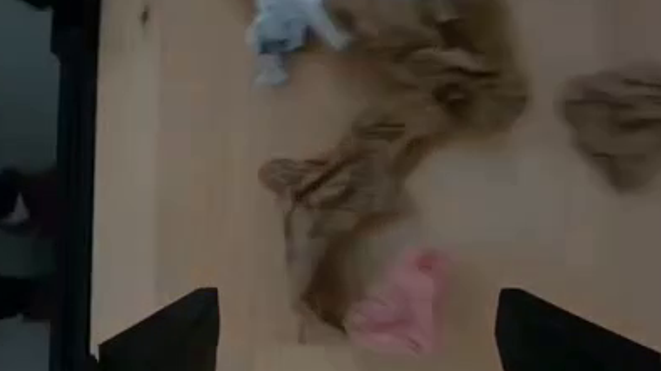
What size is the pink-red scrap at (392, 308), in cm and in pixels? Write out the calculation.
Real size ~ 3.1 cm
Opposite edges: (388, 351), (398, 263)
Size in pixels = sqrt((398 - 388)**2 + (351 - 263)**2) = 89 px
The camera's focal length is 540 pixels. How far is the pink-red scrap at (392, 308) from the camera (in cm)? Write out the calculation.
Distance from the camera = focal length * real size / size in pixels = 540 * 3.1 / 89 = 18.8 cm
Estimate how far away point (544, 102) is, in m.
0.19
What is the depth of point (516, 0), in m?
0.19
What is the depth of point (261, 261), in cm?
21.0
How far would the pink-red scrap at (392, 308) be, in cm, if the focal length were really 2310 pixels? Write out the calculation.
Distance from the camera = focal length * real size / size in pixels = 2310 * 3.1 / 89 = 80.5 cm
